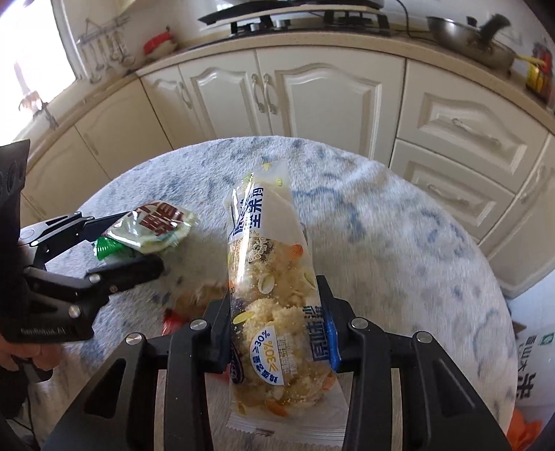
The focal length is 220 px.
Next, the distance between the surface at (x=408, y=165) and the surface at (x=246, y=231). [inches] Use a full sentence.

The distance from the surface at (x=408, y=165) to the surface at (x=246, y=231) is 23 inches.

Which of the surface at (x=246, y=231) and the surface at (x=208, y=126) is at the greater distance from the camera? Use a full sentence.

Seen from the camera, of the surface at (x=246, y=231) and the surface at (x=208, y=126) the further one is the surface at (x=208, y=126).

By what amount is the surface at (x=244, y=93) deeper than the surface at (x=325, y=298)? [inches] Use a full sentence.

Along the optical axis, the surface at (x=244, y=93) is offset behind the surface at (x=325, y=298) by 21 inches.

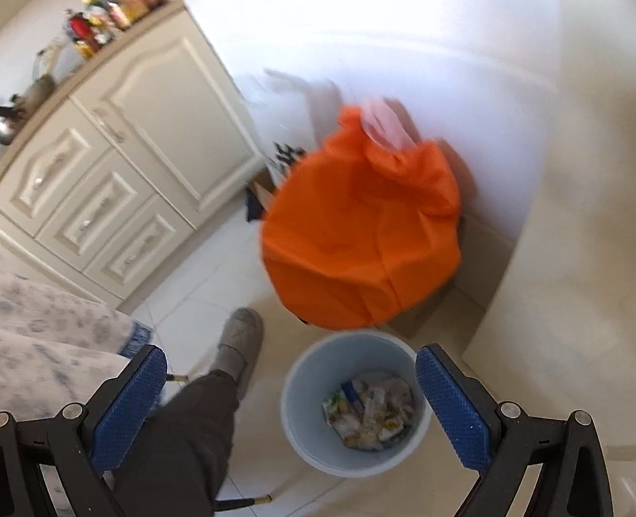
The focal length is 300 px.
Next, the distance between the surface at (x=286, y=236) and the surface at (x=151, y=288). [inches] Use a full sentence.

The distance from the surface at (x=286, y=236) to the surface at (x=151, y=288) is 33 inches.

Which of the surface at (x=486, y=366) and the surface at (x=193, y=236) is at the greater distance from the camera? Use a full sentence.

Seen from the camera, of the surface at (x=486, y=366) and the surface at (x=193, y=236) the further one is the surface at (x=193, y=236).

